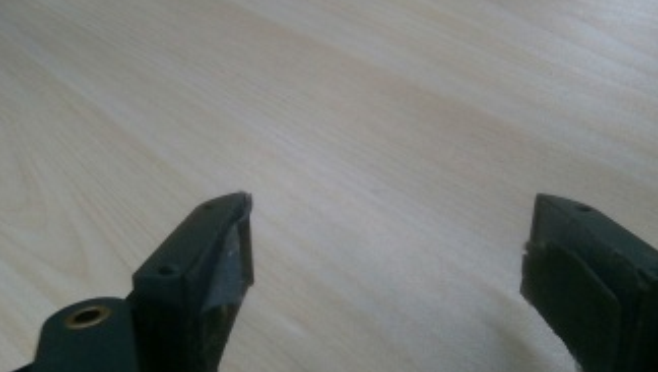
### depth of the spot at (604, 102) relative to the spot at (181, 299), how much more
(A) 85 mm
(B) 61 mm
(A) 85 mm

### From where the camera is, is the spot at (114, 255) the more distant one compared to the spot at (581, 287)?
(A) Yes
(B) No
(A) Yes

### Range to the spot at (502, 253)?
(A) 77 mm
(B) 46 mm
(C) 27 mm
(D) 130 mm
(D) 130 mm

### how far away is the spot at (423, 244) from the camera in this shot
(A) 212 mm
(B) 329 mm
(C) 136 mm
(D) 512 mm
(C) 136 mm

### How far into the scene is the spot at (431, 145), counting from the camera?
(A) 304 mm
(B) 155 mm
(B) 155 mm

